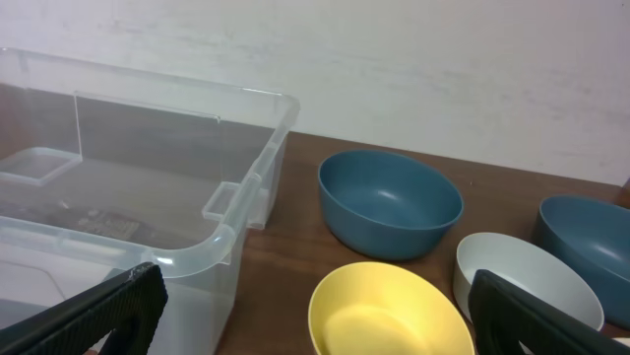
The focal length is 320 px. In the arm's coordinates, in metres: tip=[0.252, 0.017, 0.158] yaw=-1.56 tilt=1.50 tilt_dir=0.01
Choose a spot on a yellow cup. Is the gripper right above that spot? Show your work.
Yellow cup: pixel (381, 314)
Spot straight below the gripper: below the image
Offset right in the image ≈ 0.074 m
Offset up in the image ≈ 0.124 m
Image right, in the arm's axes = (cos(yaw), sin(yaw)) = (cos(-1.56), sin(-1.56)) = (0.011, -1.000)
Image up, in the arm's axes = (-sin(yaw), cos(yaw)) = (1.000, 0.011)
Move = offset right · image right + offset up · image up = 0.074 · (0.011, -1.000) + 0.124 · (1.000, 0.011) = (0.125, -0.073) m
Goal = tip + move = (0.252, 0.017) + (0.125, -0.073) = (0.377, -0.056) m
Distance to move = √(0.125² + (-0.073)²) = 0.145 m
Lined up (within 0.02 m)? 0.145 ≥ 0.02, so no
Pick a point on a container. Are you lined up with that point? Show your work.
Container: pixel (392, 203)
Spot straight below the gripper: below the image
Offset right in the image ≈ 0.121 m
Offset up in the image ≈ 0.304 m
Image right, in the arm's axes = (cos(yaw), sin(yaw)) = (cos(-1.56), sin(-1.56)) = (0.011, -1.000)
Image up, in the arm's axes = (-sin(yaw), cos(yaw)) = (1.000, 0.011)
Move = offset right · image right + offset up · image up = 0.121 · (0.011, -1.000) + 0.304 · (1.000, 0.011) = (0.305, -0.118) m
Goal = tip + move = (0.252, 0.017) + (0.305, -0.118) = (0.557, -0.101) m
Distance to move = √(0.305² + (-0.118)²) = 0.327 m
Lined up (within 0.02 m)? 0.327 ≥ 0.02, so no
